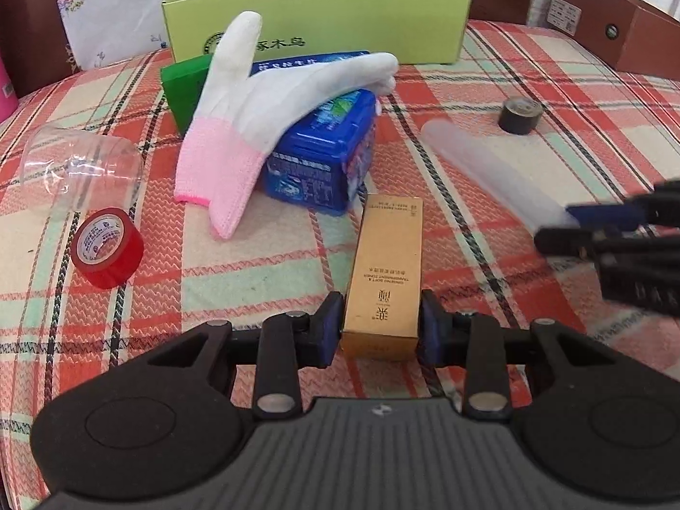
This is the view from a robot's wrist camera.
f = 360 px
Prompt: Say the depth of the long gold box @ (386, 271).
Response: Approximately 148 millimetres.

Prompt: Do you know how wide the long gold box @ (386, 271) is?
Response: Approximately 29 millimetres.

